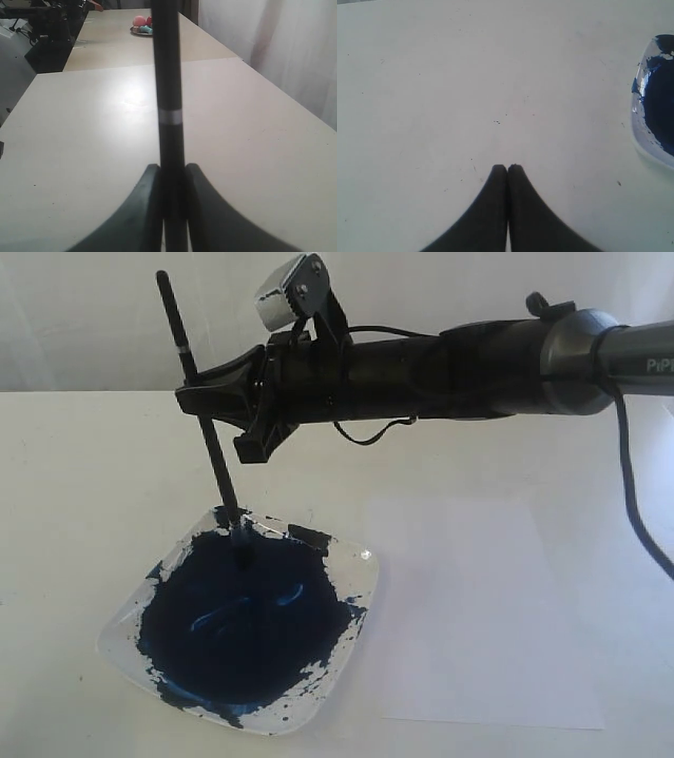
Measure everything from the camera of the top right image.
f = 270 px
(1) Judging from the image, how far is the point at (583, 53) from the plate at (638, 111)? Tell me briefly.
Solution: 15.0 centimeters
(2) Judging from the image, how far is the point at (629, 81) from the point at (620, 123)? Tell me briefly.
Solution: 8.3 centimeters
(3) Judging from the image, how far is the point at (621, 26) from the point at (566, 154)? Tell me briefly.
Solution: 30.0 centimeters
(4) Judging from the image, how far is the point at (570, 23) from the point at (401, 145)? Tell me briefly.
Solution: 36.2 centimeters
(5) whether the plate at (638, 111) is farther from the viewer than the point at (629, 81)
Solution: No
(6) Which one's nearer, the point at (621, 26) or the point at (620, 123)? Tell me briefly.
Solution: The point at (620, 123), it seems.
